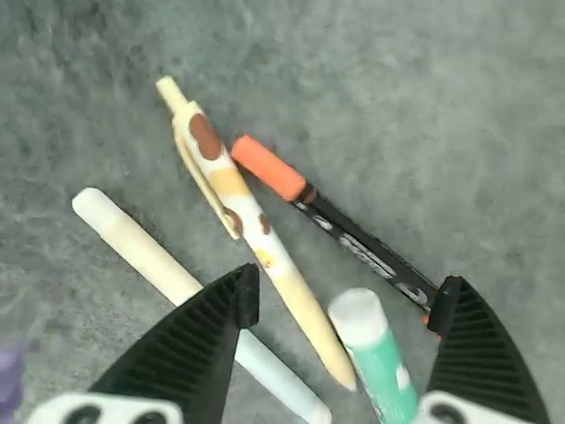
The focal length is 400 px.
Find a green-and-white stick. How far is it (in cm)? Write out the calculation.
Location: (375, 354)
Edge pixels: (356, 367), (397, 347)
Size in pixels = √((397 − 356)² + (367 − 347)²) = 46 px
Actual size ≈ 1.8 cm
Distance = focal length × actual size / size in pixels = 400 × 1.8 / 46 = 15.7 cm
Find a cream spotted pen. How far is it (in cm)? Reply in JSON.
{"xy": [243, 222], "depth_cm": 13.7}
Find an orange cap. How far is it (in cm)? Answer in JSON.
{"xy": [270, 168], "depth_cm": 13.3}
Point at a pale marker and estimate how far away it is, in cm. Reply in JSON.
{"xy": [151, 252], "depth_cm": 14.4}
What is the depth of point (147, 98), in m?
0.13
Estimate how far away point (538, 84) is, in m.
0.13
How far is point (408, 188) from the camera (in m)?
0.14
